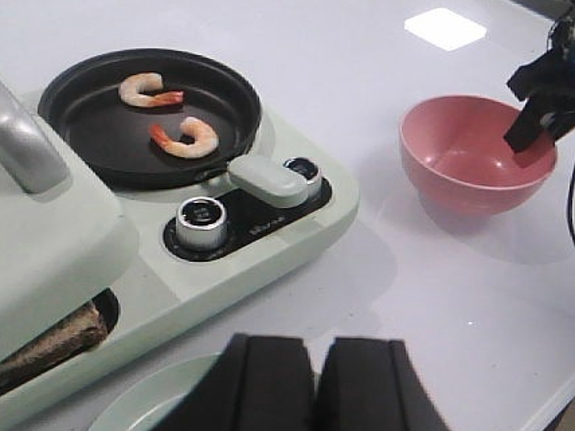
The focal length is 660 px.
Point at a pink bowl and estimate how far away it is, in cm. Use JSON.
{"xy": [460, 163], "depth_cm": 61.2}
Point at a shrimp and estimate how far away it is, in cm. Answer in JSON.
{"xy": [144, 82], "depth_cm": 56.2}
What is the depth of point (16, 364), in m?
0.340
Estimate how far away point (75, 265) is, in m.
0.330
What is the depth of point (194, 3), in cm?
81.1
